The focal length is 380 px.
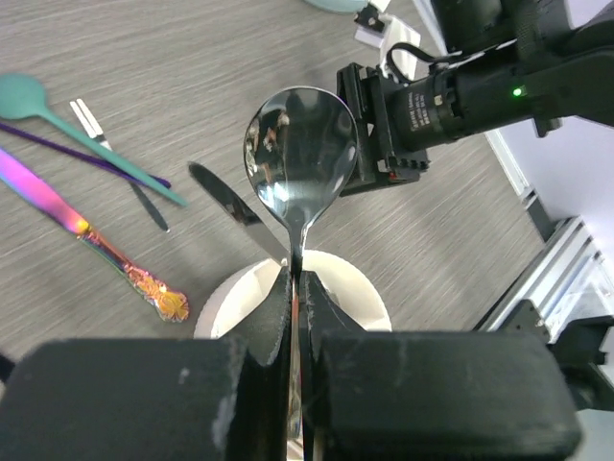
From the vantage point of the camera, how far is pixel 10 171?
11.35 inches

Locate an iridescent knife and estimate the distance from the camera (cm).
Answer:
(58,206), 29.8 cm

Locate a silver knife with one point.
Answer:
[226,206]

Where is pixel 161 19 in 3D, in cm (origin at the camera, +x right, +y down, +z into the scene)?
(-14.5, -21.0, 36.9)

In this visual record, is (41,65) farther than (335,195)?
Yes

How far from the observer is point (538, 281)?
0.549m

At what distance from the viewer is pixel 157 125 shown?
13.69 inches

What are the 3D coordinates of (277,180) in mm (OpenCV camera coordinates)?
(-10, -18, 127)

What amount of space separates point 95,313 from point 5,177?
125mm

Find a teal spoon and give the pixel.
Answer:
[30,96]

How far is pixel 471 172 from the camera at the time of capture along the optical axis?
1.735 ft

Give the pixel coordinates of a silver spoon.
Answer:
(300, 154)

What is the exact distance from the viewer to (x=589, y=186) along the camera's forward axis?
59.2 centimetres

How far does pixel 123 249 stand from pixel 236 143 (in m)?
0.147

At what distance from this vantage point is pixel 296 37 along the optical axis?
1.437 ft

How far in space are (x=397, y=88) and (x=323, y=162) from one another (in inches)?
9.53

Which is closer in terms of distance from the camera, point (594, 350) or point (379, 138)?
point (379, 138)

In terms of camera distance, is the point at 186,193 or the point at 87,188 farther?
the point at 186,193

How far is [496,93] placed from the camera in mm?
263

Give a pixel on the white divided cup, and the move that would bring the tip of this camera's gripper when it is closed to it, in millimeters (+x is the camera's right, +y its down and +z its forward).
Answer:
[356, 291], offset (43, 30, 162)

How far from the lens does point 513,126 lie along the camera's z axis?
2.039 ft

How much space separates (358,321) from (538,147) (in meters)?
0.496
